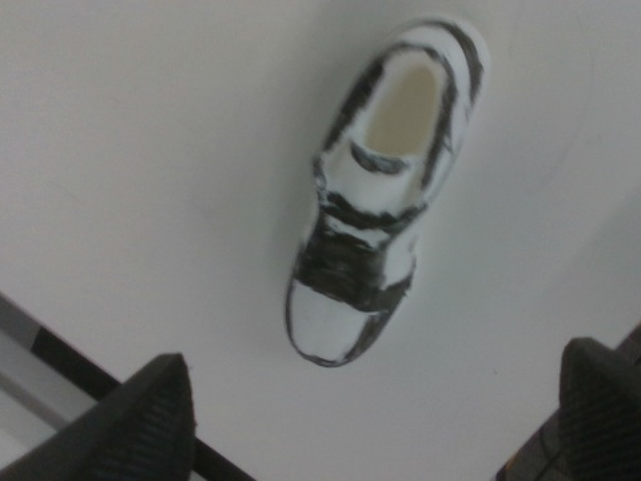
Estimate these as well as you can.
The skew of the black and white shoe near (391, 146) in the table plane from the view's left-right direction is 72°.
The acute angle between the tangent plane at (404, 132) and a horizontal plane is 22°.
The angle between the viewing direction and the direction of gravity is 24°.
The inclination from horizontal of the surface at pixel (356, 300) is 18°.
